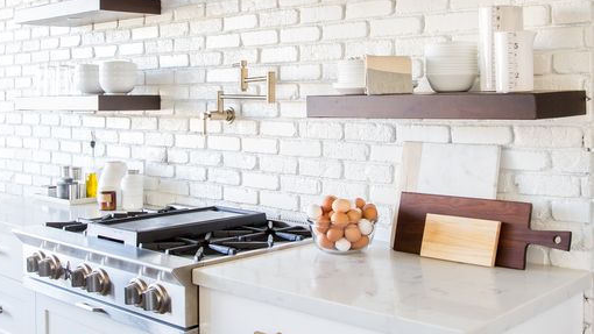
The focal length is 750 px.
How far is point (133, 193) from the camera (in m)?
3.195
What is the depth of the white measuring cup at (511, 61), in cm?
194.3
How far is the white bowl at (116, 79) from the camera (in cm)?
331.8
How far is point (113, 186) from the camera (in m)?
3.270
